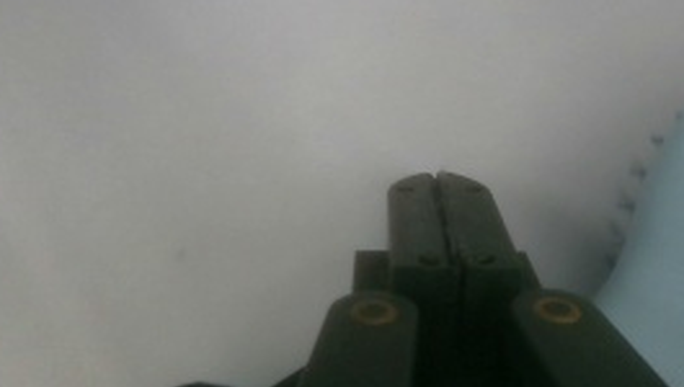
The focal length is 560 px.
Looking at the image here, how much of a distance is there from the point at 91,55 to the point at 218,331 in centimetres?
7.3

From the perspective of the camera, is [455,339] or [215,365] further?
[215,365]

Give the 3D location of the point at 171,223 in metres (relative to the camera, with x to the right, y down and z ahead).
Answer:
(-0.038, 0.007, 0.131)

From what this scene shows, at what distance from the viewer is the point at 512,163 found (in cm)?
12.2

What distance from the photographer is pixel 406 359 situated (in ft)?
0.20

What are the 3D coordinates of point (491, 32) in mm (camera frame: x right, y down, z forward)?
(35, -37, 126)

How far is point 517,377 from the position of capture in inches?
2.76

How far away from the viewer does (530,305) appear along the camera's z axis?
7.1cm

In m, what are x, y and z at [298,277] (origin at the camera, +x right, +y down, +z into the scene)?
(-0.009, 0.018, 0.125)

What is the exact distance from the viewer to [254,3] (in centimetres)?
13.6

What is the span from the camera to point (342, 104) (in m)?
0.13

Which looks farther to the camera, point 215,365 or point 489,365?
point 215,365

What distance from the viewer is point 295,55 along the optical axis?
132mm

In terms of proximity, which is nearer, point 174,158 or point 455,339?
point 455,339

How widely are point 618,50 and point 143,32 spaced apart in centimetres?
11.2

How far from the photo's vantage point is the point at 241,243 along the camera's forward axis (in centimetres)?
12.8

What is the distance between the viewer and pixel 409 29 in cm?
12.9

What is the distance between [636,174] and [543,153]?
20 mm

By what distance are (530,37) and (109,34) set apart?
101 mm

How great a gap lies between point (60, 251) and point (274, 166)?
5.3cm

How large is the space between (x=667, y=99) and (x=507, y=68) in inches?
1.41
